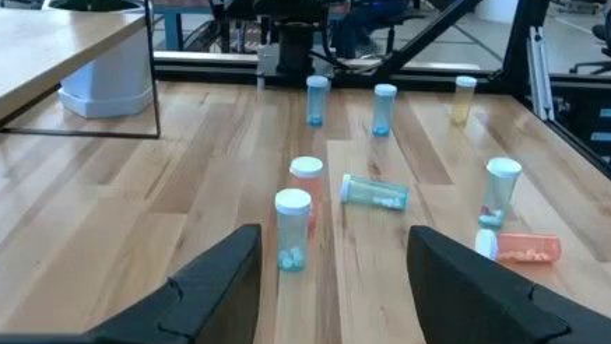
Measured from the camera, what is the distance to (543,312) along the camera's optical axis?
6.6 cm

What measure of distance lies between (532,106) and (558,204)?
0.972 feet

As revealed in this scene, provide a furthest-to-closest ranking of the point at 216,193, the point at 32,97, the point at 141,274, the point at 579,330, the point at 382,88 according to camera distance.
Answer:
the point at 382,88, the point at 216,193, the point at 141,274, the point at 32,97, the point at 579,330

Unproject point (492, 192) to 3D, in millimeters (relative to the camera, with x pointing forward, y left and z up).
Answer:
(403, -166, -18)

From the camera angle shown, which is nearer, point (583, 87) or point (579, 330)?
point (579, 330)

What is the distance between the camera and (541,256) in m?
0.374

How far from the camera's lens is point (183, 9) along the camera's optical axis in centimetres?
166.8

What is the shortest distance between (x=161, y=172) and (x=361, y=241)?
226 mm

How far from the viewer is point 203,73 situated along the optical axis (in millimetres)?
742

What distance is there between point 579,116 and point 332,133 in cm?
46.1

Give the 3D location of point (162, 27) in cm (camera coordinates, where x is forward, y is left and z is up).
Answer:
(205.6, 65.3, 66.2)

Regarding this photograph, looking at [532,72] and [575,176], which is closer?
[575,176]

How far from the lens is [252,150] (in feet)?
1.752

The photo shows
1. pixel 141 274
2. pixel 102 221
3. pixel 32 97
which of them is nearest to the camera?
pixel 32 97

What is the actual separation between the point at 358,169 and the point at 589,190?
0.807 feet

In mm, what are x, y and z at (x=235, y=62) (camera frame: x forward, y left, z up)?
(788, 122, 191)

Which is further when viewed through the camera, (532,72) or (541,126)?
(532,72)

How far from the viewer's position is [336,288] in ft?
1.115

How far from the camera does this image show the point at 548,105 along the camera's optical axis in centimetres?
66.9

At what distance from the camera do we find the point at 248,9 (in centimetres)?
58.9

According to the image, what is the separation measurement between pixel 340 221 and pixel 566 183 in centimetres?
26.7

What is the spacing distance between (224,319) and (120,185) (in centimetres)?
42.1

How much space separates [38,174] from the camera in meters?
0.464
